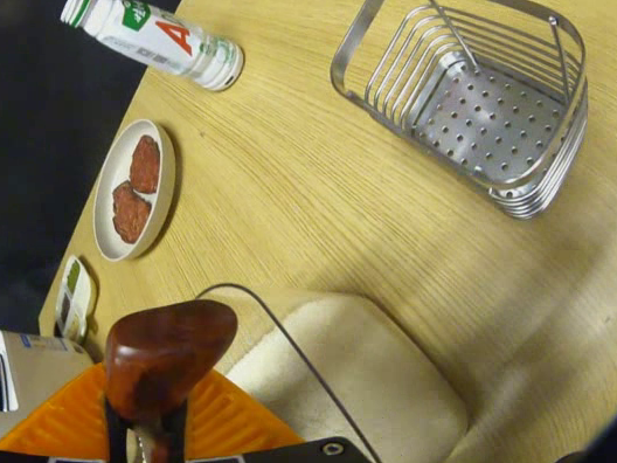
> what depth is point column 52, row 50 at
(A) 0.458 m (B) 0.298 m (C) 0.194 m
A
> what depth is point column 9, row 339 at
(A) 0.714 m (B) 0.337 m
B
> what depth is point column 325, row 226 at
(A) 0.165 m (B) 0.057 m (C) 0.097 m (D) 0.281 m
D
> what depth is point column 376, row 54 at
(A) 0.149 m (B) 0.085 m (C) 0.463 m (D) 0.263 m
D
